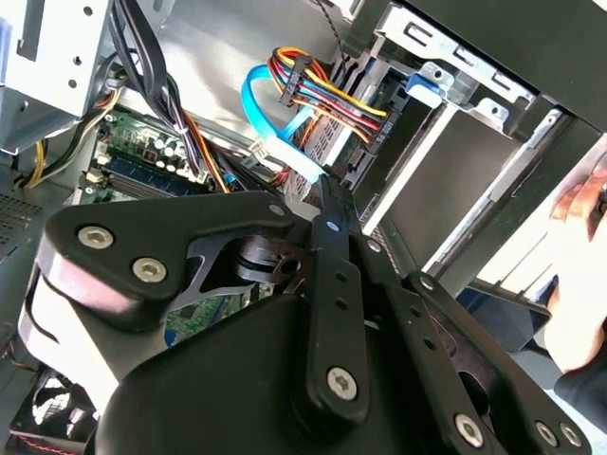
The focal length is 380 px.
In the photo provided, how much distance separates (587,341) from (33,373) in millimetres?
644

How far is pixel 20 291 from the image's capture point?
0.309 m

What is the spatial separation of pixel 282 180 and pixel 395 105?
4.92 inches

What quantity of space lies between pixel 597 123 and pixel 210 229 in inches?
7.30

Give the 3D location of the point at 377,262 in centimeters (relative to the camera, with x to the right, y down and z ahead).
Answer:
(2.3, 1.2, 11.7)

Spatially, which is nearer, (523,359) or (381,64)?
(381,64)

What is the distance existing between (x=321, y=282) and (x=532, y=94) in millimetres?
148

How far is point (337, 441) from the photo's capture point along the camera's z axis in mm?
62

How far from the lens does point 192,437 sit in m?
0.052

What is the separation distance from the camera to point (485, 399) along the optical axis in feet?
0.307

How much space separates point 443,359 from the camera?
0.081 m

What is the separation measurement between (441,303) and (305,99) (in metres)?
0.119

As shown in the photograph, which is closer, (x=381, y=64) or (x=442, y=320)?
(x=442, y=320)

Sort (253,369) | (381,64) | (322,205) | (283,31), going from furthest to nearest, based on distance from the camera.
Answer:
(283,31) → (381,64) → (322,205) → (253,369)

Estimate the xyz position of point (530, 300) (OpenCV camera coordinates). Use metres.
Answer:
(0.293, 0.097, 0.477)

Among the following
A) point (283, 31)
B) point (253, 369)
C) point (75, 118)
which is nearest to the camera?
point (253, 369)

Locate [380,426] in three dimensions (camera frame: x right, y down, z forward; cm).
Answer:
(1.4, 3.6, 6.7)

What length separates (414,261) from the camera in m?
0.271

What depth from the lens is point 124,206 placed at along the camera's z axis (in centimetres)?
8.4

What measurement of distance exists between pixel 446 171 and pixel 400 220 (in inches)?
2.26

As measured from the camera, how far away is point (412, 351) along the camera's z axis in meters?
0.079

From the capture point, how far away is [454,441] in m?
0.062

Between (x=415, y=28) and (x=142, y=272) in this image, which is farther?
(x=415, y=28)
